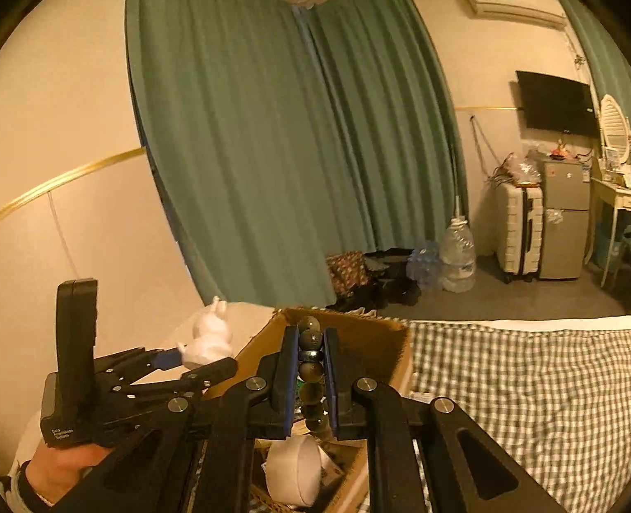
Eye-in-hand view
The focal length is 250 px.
Let me know the depth of the surface at [319, 271].
1: 1.48 m 2: 3.08 m
1
Let me know the depth of the surface at [334, 119].
1: 1.78 m 2: 3.85 m 3: 17.96 m 4: 8.31 m
1
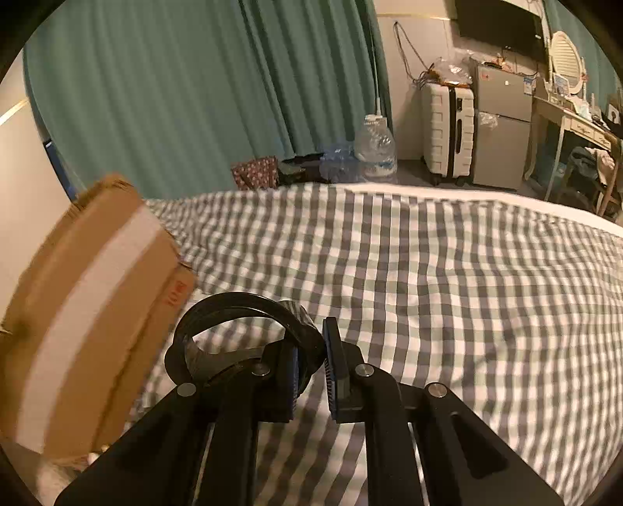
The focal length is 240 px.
Let me know the depth of the surface at [312, 412].
1: 0.14 m 2: 0.06 m 3: 0.03 m 4: 0.01 m
1
Let me know the depth of the surface at [466, 334].
1: 0.07 m 2: 0.14 m
2
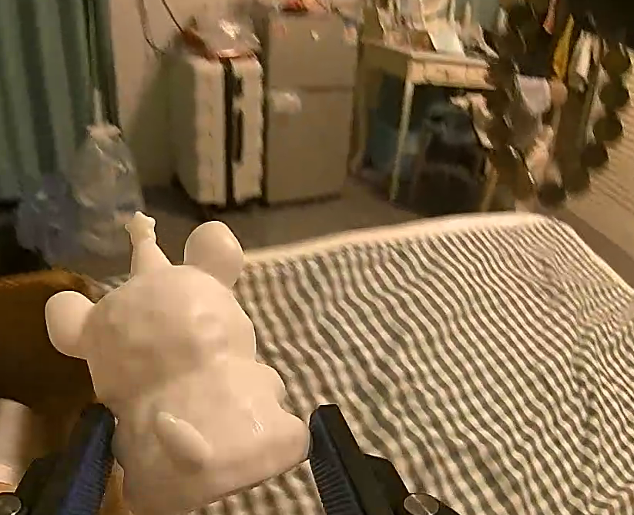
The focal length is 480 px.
Let me know the depth of the surface at [82, 192].
1: 0.94 m 2: 1.44 m
2
Let me know the depth of the surface at [78, 217].
1: 2.72 m 2: 1.47 m
2
